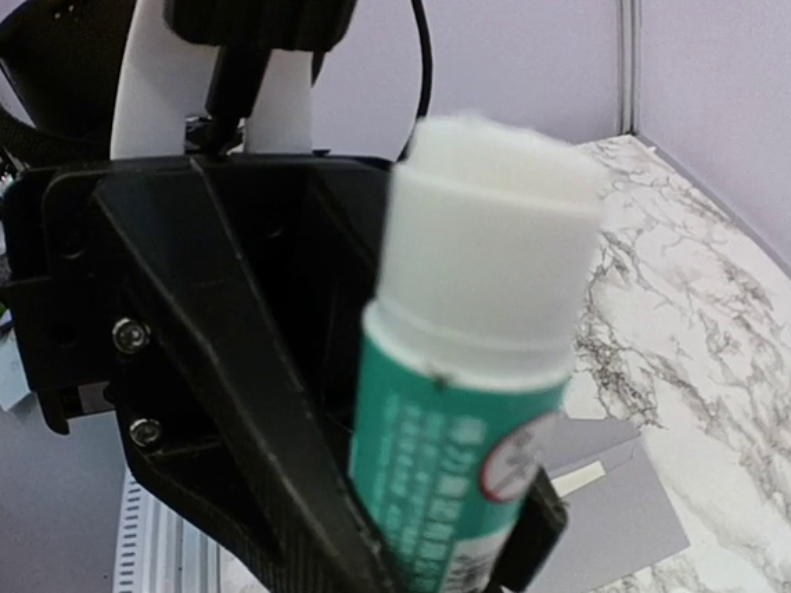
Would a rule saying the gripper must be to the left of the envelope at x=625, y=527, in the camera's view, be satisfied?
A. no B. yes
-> B
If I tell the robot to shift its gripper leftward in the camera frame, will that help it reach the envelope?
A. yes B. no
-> B
